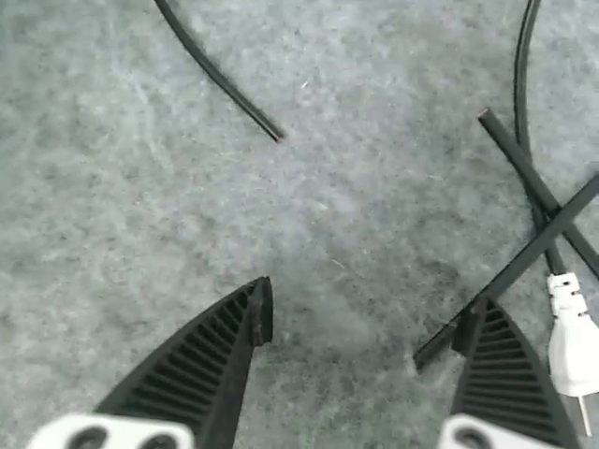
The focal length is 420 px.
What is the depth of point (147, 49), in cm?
14.4
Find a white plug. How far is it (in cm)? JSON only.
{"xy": [570, 332], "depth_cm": 13.7}
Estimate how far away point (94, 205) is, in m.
0.136
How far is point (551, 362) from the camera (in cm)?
14.2
